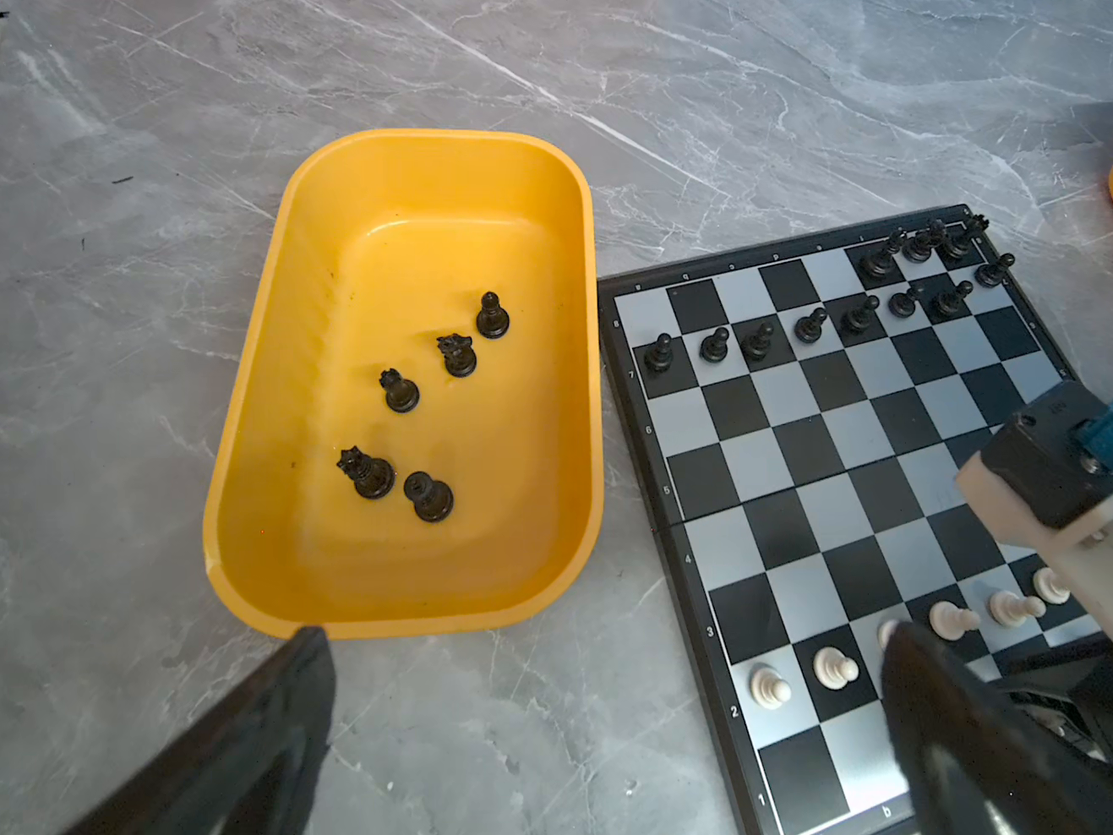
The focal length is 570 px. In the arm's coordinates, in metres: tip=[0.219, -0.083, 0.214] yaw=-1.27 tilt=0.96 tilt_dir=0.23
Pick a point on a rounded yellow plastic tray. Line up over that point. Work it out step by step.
Rounded yellow plastic tray: at (434, 138)
Going straight down, the gripper lands at: (567, 662)
Error right in the picture ≈ -0.084 m
Error up in the picture ≈ 0.248 m
Picture right, in the arm's axes = (cos(yaw), sin(yaw)) = (cos(-1.27), sin(-1.27)) = (0.296, -0.955)
Picture up, in the arm's axes = (-sin(yaw), cos(yaw)) = (0.955, 0.296)
Move = error right × picture right + error up × picture up = -0.084 × (0.296, -0.955) + 0.248 × (0.955, 0.296) = (0.212, 0.154) m
Goal = tip + move = (0.219, -0.083) + (0.212, 0.154) = (0.431, 0.071) m
Distance to move = √(0.212² + 0.154²) = 0.262 m
Lined up before the move (within 0.02 m)? 0.262 ≥ 0.02, so no
